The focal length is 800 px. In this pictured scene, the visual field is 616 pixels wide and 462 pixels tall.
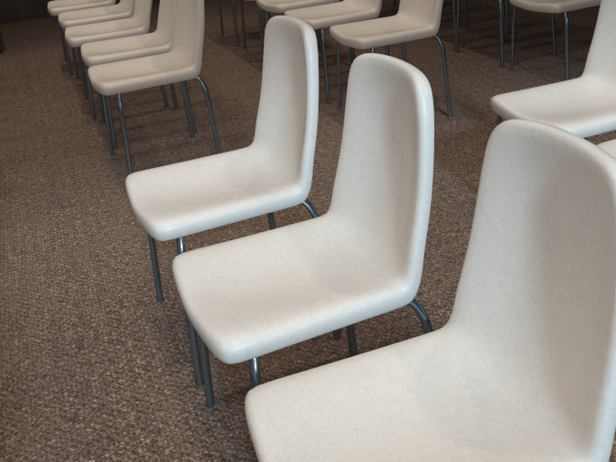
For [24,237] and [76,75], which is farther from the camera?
[76,75]

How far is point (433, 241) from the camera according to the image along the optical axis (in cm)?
287

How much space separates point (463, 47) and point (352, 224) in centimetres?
375

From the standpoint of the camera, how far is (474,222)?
145 cm

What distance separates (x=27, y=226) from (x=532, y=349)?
252cm

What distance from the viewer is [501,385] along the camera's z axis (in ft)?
4.55

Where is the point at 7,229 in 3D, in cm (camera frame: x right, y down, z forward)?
(-122, -1, 336)

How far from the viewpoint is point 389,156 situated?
184cm

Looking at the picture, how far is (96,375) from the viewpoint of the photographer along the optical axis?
237 centimetres

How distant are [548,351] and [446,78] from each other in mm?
2838

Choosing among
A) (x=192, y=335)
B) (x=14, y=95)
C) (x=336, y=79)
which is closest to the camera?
(x=192, y=335)

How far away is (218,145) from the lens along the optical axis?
3.71 m

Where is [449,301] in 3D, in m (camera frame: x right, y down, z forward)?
(0.44, 0.22, 2.50)

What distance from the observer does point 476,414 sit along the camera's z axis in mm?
1343

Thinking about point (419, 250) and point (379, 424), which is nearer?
point (379, 424)

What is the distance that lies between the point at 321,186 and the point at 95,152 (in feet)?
4.41

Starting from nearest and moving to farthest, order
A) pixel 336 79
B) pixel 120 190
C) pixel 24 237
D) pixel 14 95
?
pixel 24 237 → pixel 120 190 → pixel 336 79 → pixel 14 95

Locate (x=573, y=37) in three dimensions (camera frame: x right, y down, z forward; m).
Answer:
(1.83, -1.32, 5.31)

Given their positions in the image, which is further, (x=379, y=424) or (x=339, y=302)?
(x=339, y=302)

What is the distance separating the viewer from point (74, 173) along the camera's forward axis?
387 cm

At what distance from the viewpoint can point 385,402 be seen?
4.57 ft

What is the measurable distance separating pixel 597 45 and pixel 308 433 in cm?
207

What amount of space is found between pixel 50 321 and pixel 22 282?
338 millimetres
